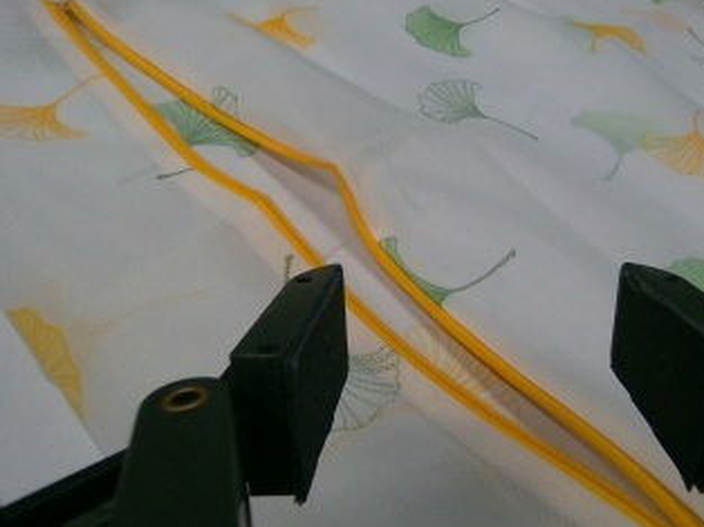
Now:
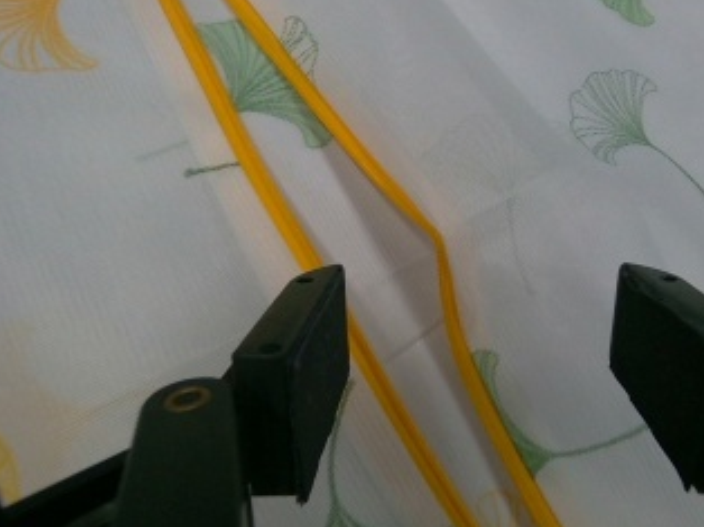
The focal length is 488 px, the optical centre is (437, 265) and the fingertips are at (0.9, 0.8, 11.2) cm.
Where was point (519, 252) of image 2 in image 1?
[402, 185]
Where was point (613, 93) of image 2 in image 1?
[450, 92]
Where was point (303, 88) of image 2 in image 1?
[232, 125]
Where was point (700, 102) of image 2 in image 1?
[515, 88]
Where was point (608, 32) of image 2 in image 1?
[440, 63]
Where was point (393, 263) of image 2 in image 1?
[316, 211]
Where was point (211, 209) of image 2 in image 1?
[179, 196]
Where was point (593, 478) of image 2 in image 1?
[485, 299]
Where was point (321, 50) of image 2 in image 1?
[240, 101]
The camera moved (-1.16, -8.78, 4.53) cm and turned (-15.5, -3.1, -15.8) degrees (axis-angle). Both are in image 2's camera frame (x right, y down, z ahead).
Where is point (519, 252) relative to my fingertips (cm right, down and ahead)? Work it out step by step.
In image 1: (402, 185)
Lens distortion: small
Without the rotation = (402, 185) rotated by (15.5, 3.1, 15.8) degrees = (471, 38)
Disparity in y = 38 - 252 = -214 px
Pixels from centre = 38 - 265 = -227 px
Depth = (focal length * move down - pixels from centre * move ahead) / disparity = (488 * (-8.78) - (-227) * 4.53) / (-214) = (-4284.64 - (-1028.31)) / (-214) = -3256.33 / (-214) = 15.2 cm
Right of the camera = (x - centre x) * depth / focal length = (519 - 437) * 15.2 / 488 = 2.6 cm
Down from the camera = (y - centre y) * depth / focal length = (252 - 265) * 15.2 / 488 = -0.4 cm
Offset = (right, down, depth) - fingertips = (2.6, -0.4, 15.2) - (0.9, 0.8, 11.2) = (1.7, -1.2, 4.0) cm
Between the fingers? no
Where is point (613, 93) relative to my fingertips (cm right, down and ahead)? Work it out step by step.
In image 1: (450, 92)
Lens distortion: small
Without the rotation = (450, 92) rotated by (15.5, 3.1, 15.8) degrees = (554, -60)
Disparity in y = -60 - 93 = -153 px
Pixels from centre = -60 - 265 = -325 px
Depth = (focal length * move down - pixels from centre * move ahead) / disparity = (488 * (-8.78) - (-325) * 4.53) / (-153) = (-4284.64 - (-1472.25)) / (-153) = -2812.39 / (-153) = 18.4 cm
Right of the camera = (x - centre x) * depth / focal length = (613 - 437) * 18.4 / 488 = 6.6 cm
Down from the camera = (y - centre y) * depth / focal length = (93 - 265) * 18.4 / 488 = -6.5 cm
Offset = (right, down, depth) - fingertips = (6.6, -6.5, 18.4) - (0.9, 0.8, 11.2) = (5.7, -7.3, 7.2) cm
Between the fingers? no
